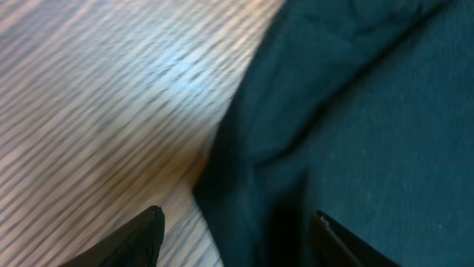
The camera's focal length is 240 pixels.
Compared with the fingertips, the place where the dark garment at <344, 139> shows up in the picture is higher.
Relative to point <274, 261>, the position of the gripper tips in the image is higher.
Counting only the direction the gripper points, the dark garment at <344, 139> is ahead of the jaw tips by 5.0 centimeters.
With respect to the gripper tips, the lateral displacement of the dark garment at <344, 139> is 6.1 centimeters to the right.
